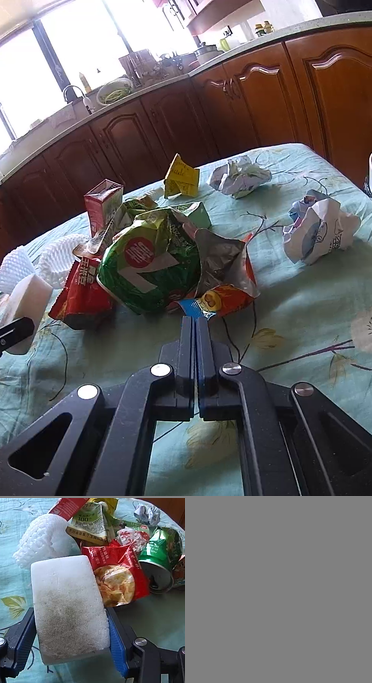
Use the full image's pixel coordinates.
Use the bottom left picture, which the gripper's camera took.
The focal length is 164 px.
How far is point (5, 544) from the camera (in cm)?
22.8
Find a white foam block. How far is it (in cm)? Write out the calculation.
Pixel: (68, 604)
Edges: (34, 614), (102, 603)
Size in pixels = √((102 − 34)² + (614 − 603)²) = 69 px
True size ≈ 4.3 cm
Distance from the camera = focal length × true size / size in pixels = 164 × 4.3 / 69 = 10.2 cm
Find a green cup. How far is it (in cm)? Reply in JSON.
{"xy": [159, 557], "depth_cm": 15.5}
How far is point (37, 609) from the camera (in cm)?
10.0
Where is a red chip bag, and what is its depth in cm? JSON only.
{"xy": [114, 570], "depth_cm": 15.2}
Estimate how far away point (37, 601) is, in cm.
10.5
